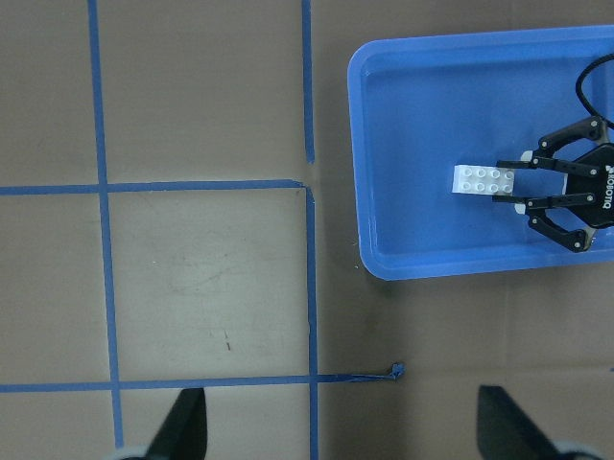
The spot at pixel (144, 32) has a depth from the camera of 0.501 m.
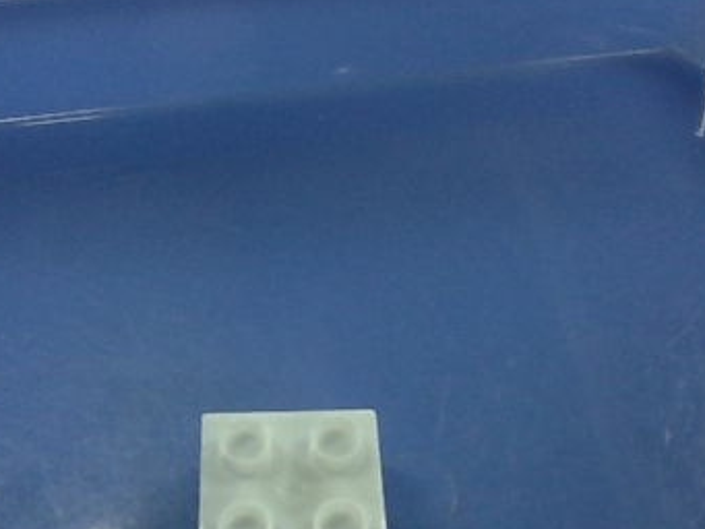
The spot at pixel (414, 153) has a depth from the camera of 0.244 m.
